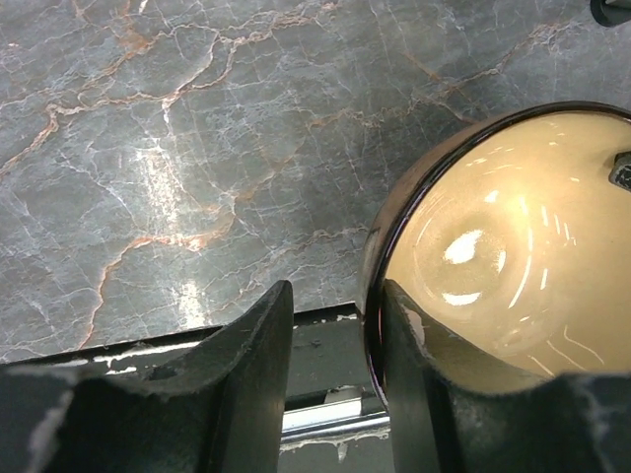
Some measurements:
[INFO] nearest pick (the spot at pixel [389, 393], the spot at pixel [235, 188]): The spot at pixel [389, 393]
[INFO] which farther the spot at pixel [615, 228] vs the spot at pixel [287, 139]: The spot at pixel [287, 139]
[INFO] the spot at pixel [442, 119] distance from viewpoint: 8.1 inches
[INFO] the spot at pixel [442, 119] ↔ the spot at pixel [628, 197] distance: 3.4 inches
